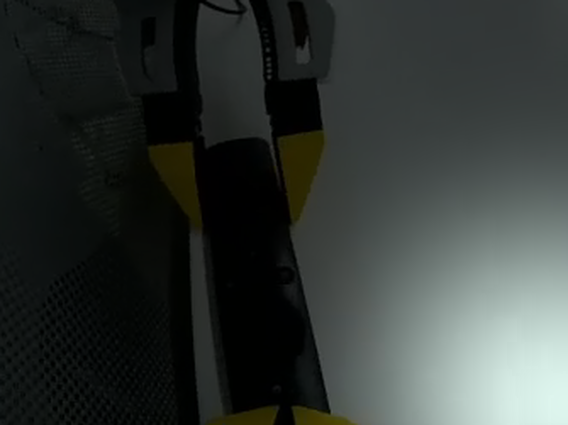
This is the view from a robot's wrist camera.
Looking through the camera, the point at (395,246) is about 18 centimeters away.
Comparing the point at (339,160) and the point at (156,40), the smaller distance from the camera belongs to the point at (156,40).
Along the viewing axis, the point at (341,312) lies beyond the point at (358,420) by 3 centimeters.
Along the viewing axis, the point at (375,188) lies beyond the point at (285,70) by 5 centimeters.
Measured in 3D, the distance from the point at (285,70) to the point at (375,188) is 9 centimeters.
